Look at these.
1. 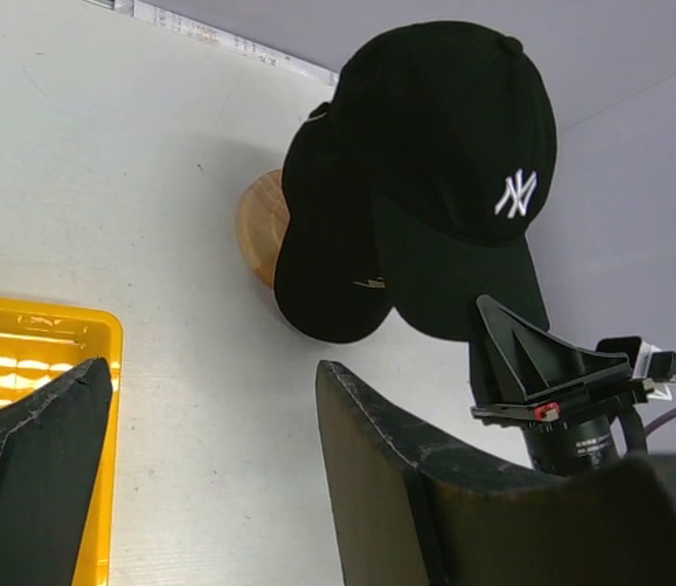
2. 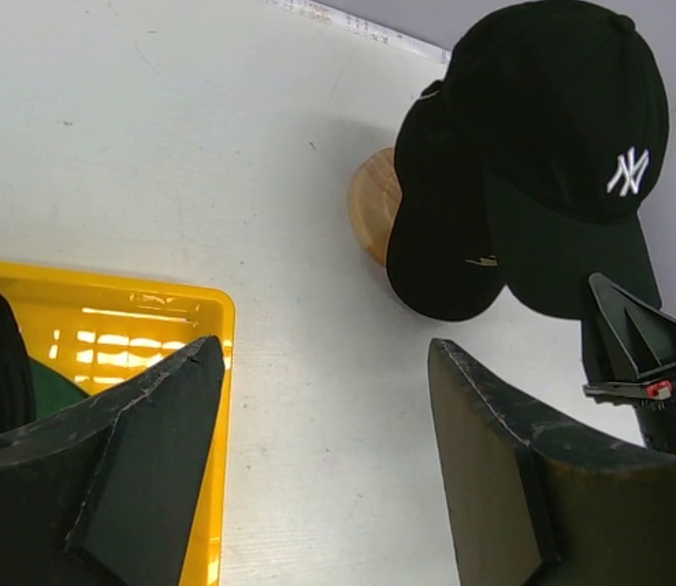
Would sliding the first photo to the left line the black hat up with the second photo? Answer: no
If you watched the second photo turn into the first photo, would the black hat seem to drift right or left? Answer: left
